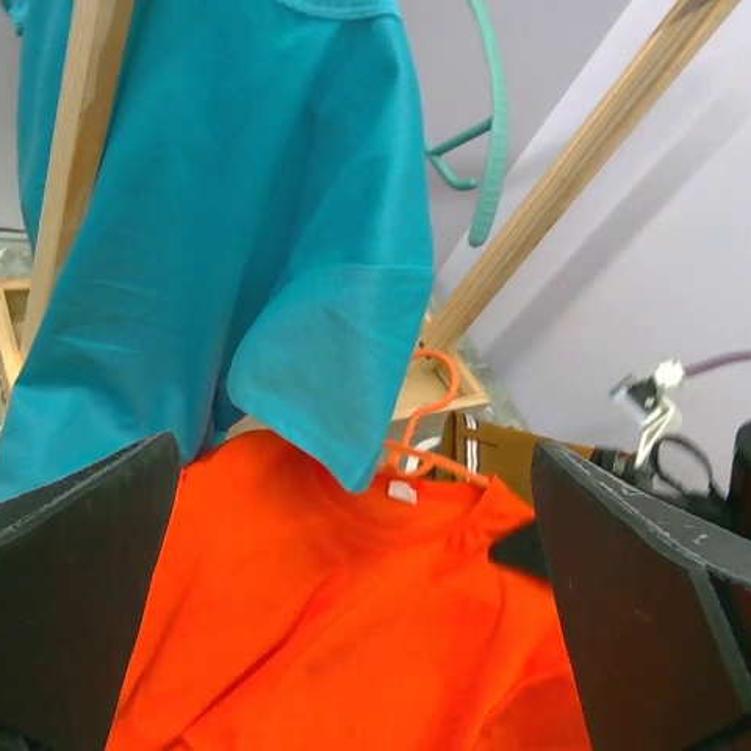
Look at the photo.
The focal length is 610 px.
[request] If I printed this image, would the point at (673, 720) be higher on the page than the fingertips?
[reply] No.
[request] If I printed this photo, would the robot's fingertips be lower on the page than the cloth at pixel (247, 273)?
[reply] Yes.
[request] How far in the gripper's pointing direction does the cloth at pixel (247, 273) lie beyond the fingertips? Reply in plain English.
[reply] In the gripper's forward direction, the gap from the tips to the cloth at pixel (247, 273) measures 25.3 cm.
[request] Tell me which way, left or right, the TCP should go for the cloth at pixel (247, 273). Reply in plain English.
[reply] For alignment with the cloth at pixel (247, 273), the direction of travel is left.
